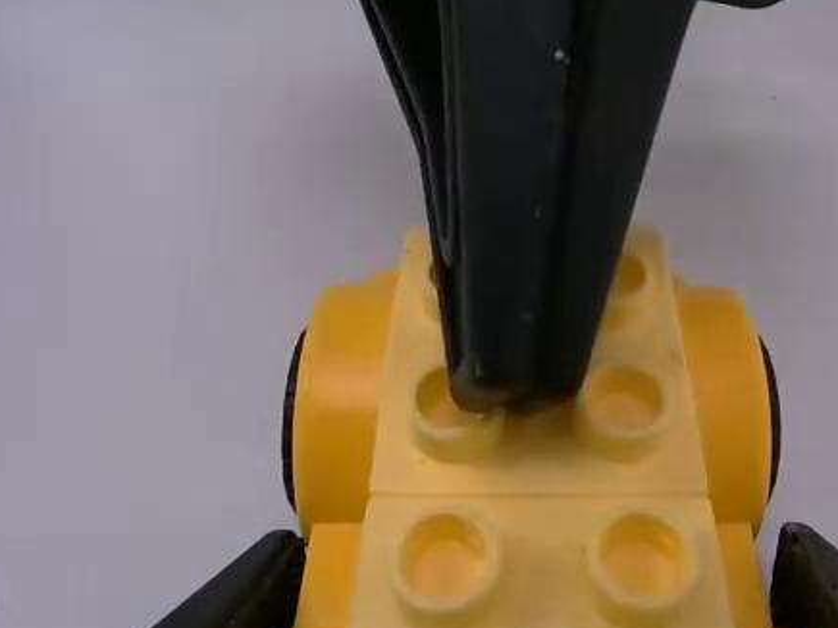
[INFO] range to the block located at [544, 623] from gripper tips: 0.029 meters
